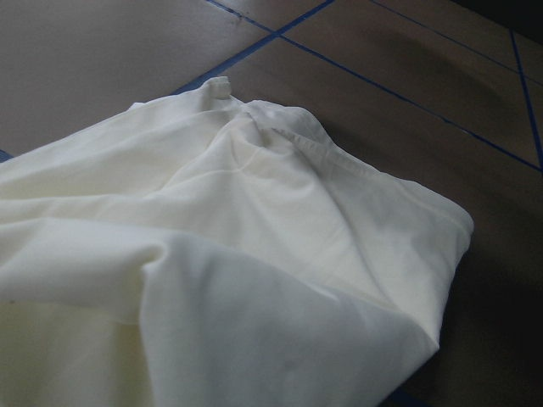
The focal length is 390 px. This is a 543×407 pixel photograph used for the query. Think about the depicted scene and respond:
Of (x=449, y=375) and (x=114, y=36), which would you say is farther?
(x=114, y=36)

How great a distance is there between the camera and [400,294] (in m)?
0.269

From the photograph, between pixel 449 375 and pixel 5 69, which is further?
pixel 5 69

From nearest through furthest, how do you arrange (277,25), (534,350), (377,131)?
(534,350) < (377,131) < (277,25)

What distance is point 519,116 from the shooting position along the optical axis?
0.621 m

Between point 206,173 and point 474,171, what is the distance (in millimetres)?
320

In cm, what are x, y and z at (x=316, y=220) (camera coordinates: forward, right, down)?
(28.8, 3.3, 1.1)

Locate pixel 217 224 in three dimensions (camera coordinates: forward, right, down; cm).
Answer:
(26.0, -3.6, 1.2)

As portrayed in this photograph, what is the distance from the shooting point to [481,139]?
0.515 metres

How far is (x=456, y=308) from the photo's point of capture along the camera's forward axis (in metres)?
0.287

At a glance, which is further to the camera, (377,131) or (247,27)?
(247,27)

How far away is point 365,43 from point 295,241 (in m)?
0.474

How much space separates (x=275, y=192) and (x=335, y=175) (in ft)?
0.246

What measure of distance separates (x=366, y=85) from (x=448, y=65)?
0.874ft

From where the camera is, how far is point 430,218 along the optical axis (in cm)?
33.0

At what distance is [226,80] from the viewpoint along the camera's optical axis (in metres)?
0.384

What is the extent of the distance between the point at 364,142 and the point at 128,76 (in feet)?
0.785

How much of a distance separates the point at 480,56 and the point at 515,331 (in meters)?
0.693

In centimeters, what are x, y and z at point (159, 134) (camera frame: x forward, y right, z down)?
(29.0, -8.3, -5.3)

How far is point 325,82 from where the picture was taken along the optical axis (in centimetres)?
48.3

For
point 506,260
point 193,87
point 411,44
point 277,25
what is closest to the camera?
point 506,260

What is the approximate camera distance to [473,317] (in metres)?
0.286

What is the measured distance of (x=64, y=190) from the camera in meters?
0.238
